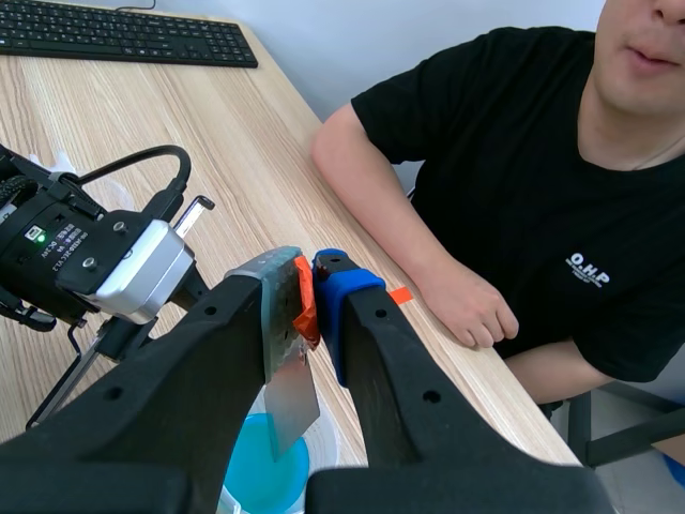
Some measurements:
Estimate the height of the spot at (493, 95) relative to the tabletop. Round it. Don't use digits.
twenty centimetres

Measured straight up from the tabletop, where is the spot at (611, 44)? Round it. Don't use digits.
thirty-two centimetres

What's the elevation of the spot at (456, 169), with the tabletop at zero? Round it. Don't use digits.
nine centimetres

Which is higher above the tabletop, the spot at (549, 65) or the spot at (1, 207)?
the spot at (549, 65)

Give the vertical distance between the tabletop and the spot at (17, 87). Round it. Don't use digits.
zero centimetres

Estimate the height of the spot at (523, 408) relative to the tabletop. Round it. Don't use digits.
zero centimetres

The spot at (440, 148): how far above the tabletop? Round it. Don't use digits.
ten centimetres

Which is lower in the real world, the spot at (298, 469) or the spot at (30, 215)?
the spot at (298, 469)

